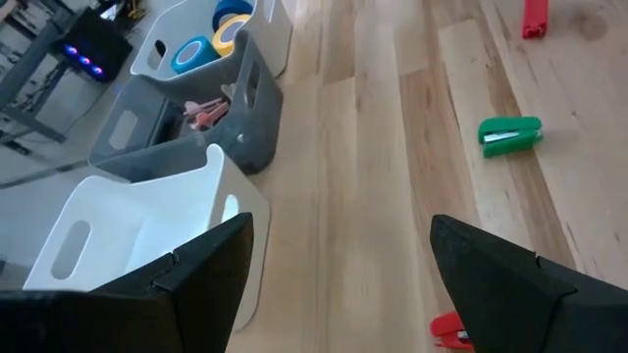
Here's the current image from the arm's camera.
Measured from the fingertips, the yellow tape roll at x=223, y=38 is 0.377 m away.
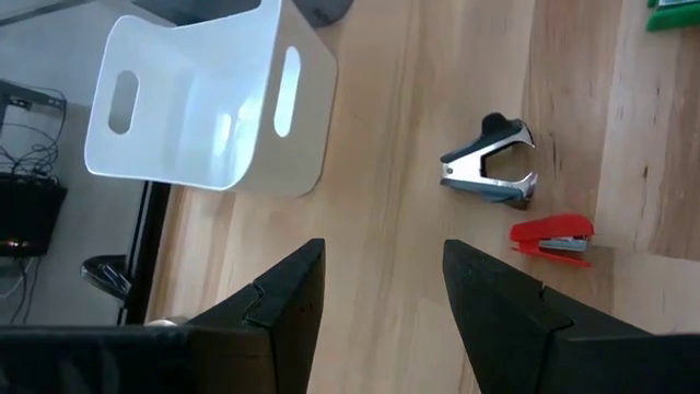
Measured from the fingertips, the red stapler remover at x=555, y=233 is 0.120 m away.
